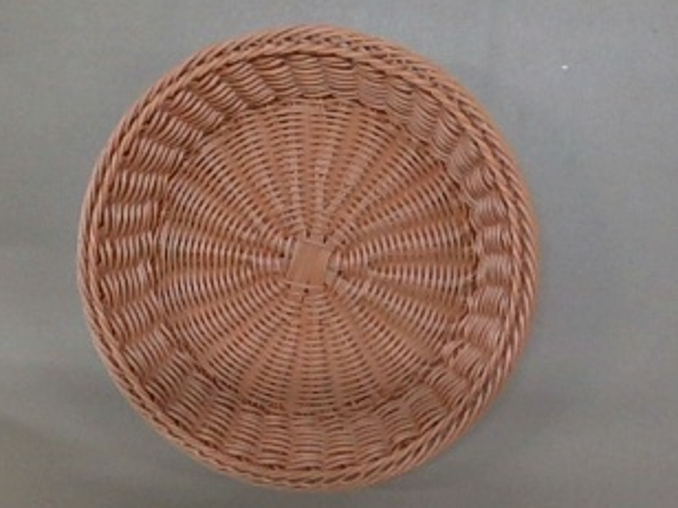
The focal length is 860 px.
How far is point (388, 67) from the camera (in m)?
0.52
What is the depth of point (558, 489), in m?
0.61
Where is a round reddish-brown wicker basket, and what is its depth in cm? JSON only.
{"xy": [311, 238], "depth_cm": 57.7}
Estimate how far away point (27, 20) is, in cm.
57.4
